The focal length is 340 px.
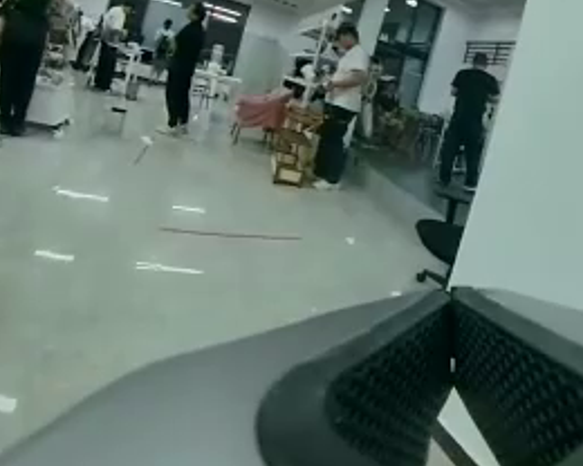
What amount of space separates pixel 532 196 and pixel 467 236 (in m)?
0.280

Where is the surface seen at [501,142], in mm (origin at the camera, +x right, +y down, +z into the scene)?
(591, -243, 831)

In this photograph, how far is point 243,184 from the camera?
11.102 feet

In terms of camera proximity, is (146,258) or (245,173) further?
(245,173)

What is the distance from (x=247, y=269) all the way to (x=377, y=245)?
3.373ft

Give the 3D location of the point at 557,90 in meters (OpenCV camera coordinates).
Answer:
(0.654, -0.338, 0.623)

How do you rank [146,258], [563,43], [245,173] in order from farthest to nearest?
[245,173], [146,258], [563,43]

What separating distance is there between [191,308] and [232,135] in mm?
3814

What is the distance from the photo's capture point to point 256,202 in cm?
305.6

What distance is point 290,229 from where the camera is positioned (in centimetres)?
268.4

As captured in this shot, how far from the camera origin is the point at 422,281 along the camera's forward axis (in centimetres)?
216.8

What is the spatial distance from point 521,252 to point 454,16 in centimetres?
382.9

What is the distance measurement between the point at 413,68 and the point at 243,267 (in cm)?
339.4

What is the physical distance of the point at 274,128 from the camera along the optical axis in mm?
4870

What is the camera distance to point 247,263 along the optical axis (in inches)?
86.16

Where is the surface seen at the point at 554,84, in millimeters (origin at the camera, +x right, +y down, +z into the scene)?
(655, -361, 628)

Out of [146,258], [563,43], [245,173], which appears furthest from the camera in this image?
[245,173]

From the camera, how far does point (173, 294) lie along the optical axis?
5.970 ft

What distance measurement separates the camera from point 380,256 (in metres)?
2.461

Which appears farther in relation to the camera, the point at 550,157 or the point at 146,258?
the point at 146,258

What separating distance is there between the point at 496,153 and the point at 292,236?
184.8cm

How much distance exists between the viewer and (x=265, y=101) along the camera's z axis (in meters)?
4.727
